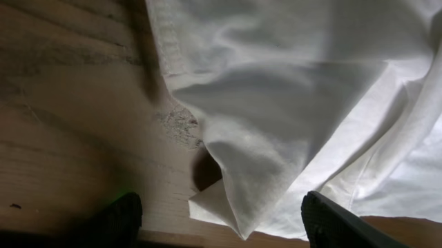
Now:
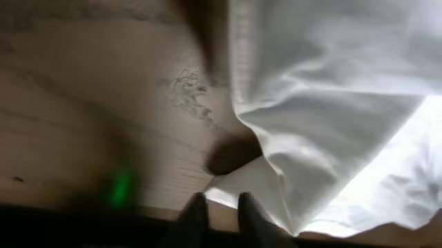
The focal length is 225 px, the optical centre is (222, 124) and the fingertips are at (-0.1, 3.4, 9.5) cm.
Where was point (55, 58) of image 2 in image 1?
[59, 97]
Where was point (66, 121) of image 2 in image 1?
[66, 151]
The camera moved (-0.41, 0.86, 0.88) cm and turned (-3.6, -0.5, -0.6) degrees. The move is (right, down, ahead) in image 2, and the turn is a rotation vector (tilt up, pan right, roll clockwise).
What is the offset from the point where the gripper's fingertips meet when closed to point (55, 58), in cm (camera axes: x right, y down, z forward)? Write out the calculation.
Match in image 1: (59, 97)
Lens distortion: small
With the camera's turn undone = (59, 97) rotated by (3.6, 0.5, 0.6) degrees = (61, 81)
Parallax in y = 81 - 58 = 23 px
Pixels from centre = 81 - 124 = -43 px
Depth = (focal length * move down - pixels from centre * move ahead) / parallax = (225 * 0.86 - (-43) * 0.88) / 23 = (193.5 - (-37.84)) / 23 = 231.34 / 23 = 10.1 cm
Right of the camera = (x - centre x) * depth / focal length = (55 - 222) * 10.1 / 225 = -7.5 cm
Down from the camera = (y - centre y) * depth / focal length = (58 - 124) * 10.1 / 225 = -3.0 cm
From the fingertips = (right, down, depth) - fingertips = (-7.5, -3.0, 10.1) - (-0.1, 3.4, 9.5) = (-7.4, -6.4, 0.6) cm
Is that point where the fingertips would close? no
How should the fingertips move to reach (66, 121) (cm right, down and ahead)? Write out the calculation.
Match in image 1: (66, 151)
Lens distortion: small
With the camera's turn undone = (66, 151) rotated by (3.6, 0.5, 0.6) degrees = (70, 135)
Parallax in y = 135 - 121 = 14 px
Pixels from centre = 135 - 124 = 11 px
Depth = (focal length * move down - pixels from centre * move ahead) / parallax = (225 * 0.86 - 11 * 0.88) / 14 = (193.5 - 9.68) / 14 = 183.82 / 14 = 13.1 cm
Right of the camera = (x - centre x) * depth / focal length = (66 - 222) * 13.1 / 225 = -9.1 cm
Down from the camera = (y - centre y) * depth / focal length = (121 - 124) * 13.1 / 225 = -0.2 cm
From the fingertips = (right, down, depth) - fingertips = (-9.1, -0.2, 13.1) - (-0.1, 3.4, 9.5) = (-9.0, -3.6, 3.6) cm
Is that point where the fingertips would close? no
